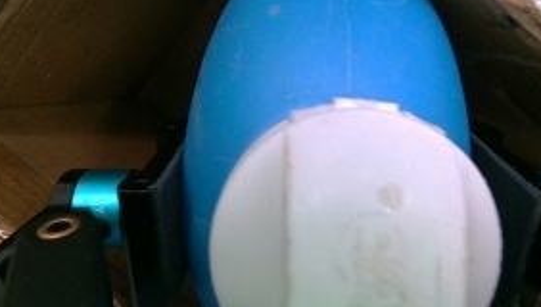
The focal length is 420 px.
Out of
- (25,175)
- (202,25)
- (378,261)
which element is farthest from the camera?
(202,25)

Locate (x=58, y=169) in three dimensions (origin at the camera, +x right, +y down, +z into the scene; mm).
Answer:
(-56, 4, 113)

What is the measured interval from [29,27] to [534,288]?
121 mm

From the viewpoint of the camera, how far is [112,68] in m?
0.161

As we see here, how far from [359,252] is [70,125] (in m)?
0.116

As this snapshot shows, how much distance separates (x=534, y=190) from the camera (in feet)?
0.242

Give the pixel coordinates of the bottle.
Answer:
(332,100)

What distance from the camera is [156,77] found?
8.48 inches

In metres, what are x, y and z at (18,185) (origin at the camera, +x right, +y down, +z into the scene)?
(-0.051, 0.006, 0.087)

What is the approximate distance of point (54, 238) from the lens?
67mm

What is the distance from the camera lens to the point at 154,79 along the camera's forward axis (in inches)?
8.48

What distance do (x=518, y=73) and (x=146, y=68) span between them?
16.1 cm

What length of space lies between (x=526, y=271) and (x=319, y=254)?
4.9 cm

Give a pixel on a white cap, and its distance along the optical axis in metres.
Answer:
[361, 235], 0.052 metres

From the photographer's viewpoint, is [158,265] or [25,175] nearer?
[158,265]

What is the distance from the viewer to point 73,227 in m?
0.070

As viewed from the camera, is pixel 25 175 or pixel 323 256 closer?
pixel 323 256

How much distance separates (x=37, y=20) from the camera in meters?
0.098

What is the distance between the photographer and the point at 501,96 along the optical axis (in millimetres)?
98
